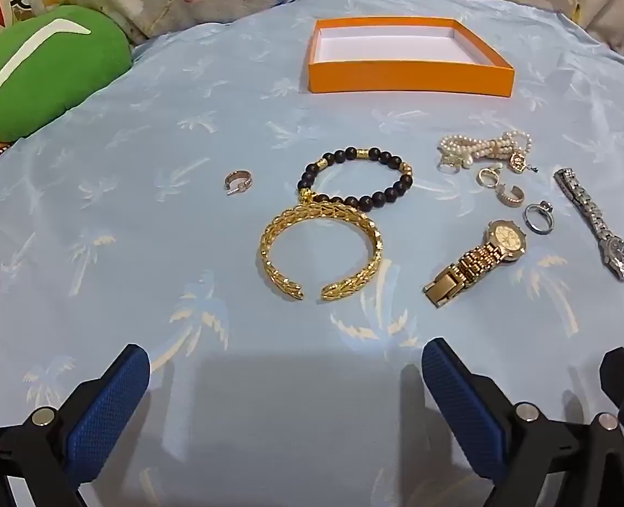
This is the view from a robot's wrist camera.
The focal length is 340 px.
Prompt: What's the distance to the spot at x=232, y=286 from the camera position (meters)? Reply in plain English.
Response: I'd say 0.158 metres.

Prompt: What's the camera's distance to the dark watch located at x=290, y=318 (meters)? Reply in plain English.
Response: I can't spot any dark watch.

Prompt: how far away is the gold watch from the camera in this shot
[meters] Reply in plain English.
Response: Somewhere near 0.143 metres.

Prompt: Work out whether the spot at x=323, y=472 or the spot at x=449, y=328 is the more distant one. Reply in plain English.
Response: The spot at x=449, y=328.

